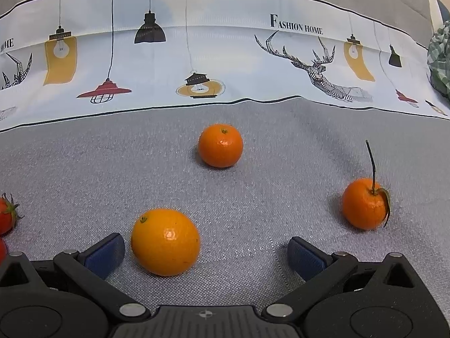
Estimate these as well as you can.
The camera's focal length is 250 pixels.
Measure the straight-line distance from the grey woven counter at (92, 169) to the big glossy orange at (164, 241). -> about 12 cm
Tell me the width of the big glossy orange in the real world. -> about 4 cm
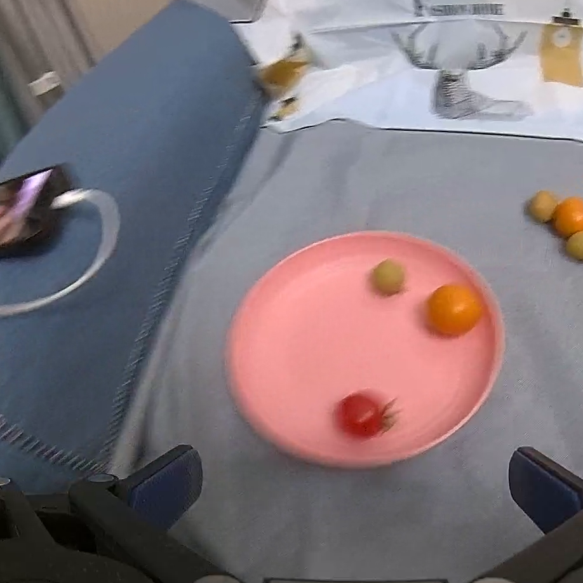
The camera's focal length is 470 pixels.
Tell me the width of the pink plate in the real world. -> about 21 cm
